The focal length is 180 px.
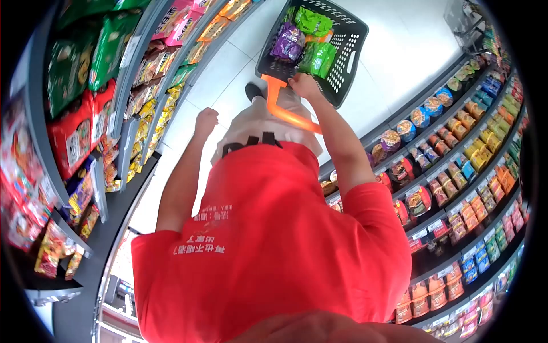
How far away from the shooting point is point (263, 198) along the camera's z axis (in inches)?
11.54

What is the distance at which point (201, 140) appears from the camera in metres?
0.469

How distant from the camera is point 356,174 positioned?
326 mm

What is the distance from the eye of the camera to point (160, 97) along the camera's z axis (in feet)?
2.553

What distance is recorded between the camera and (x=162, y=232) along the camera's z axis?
26.2cm

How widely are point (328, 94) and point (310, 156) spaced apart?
0.382m

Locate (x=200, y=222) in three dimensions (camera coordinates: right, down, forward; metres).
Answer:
(-0.112, 0.094, 0.285)

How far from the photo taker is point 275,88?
56.7 centimetres

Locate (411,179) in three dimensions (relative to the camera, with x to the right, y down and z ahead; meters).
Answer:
(1.064, 0.069, 0.941)

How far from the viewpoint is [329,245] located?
198mm

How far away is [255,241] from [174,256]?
0.120m

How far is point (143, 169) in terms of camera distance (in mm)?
1400

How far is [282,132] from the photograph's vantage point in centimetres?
56.6

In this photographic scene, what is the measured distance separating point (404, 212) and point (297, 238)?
1.061m

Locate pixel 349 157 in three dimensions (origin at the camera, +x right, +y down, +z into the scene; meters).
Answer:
(0.186, -0.027, 0.354)

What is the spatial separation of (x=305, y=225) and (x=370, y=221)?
100 millimetres

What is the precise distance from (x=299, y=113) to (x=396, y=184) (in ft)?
4.229

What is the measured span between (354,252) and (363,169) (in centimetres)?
20.4
